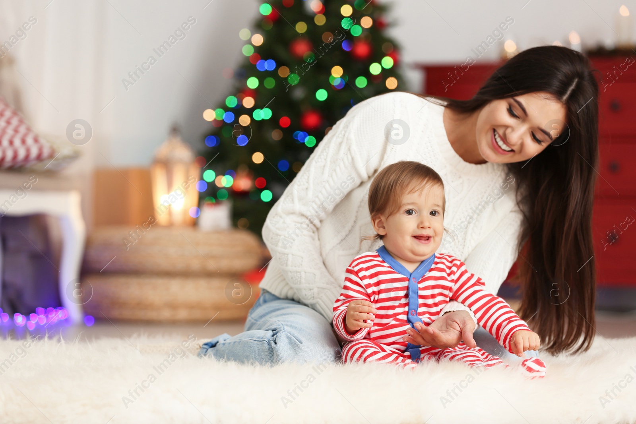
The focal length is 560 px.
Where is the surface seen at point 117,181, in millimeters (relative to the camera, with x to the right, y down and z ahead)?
(-1077, -162, 2996)

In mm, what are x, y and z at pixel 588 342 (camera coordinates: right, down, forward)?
(605, 291, 1247)

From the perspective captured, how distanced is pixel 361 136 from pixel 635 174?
1.96 meters

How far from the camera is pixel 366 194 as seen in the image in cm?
123

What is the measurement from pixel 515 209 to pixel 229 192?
6.06 feet

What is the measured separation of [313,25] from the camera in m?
2.76

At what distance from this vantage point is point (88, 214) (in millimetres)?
2832

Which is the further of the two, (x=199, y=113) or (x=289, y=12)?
(x=199, y=113)

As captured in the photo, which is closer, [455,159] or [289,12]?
[455,159]

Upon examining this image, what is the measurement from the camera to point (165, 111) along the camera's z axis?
10.9ft

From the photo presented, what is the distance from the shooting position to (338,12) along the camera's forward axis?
107 inches

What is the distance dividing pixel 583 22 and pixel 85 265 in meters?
2.94

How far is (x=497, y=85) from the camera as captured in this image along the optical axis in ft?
4.02

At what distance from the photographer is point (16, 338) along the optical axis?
62.6 inches

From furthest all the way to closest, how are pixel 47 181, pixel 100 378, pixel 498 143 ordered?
pixel 47 181 → pixel 498 143 → pixel 100 378

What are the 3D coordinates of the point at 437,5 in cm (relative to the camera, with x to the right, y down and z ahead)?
(70, -122, 331)

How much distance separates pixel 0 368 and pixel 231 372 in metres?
0.48

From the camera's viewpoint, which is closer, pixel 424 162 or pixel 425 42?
pixel 424 162

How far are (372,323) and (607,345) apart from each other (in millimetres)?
690

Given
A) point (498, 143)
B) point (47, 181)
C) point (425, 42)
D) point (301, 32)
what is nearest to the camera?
point (498, 143)

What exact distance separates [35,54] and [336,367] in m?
2.37

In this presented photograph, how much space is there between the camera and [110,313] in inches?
94.9

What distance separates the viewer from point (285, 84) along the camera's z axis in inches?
109
